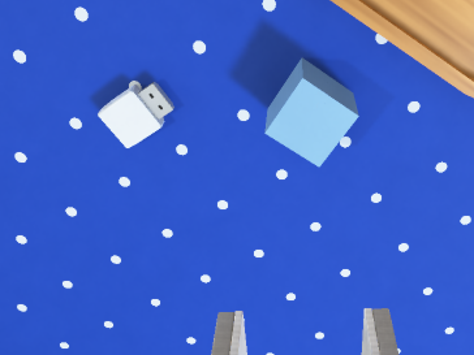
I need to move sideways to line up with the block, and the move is 5 millimeters to the right.
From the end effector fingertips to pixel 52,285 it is 227 millimeters.
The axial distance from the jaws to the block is 119 millimeters.
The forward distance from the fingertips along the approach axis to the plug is 139 millimeters.
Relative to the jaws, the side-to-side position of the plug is 72 millimeters to the left.
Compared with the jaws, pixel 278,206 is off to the left.
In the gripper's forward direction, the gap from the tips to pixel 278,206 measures 148 millimeters.
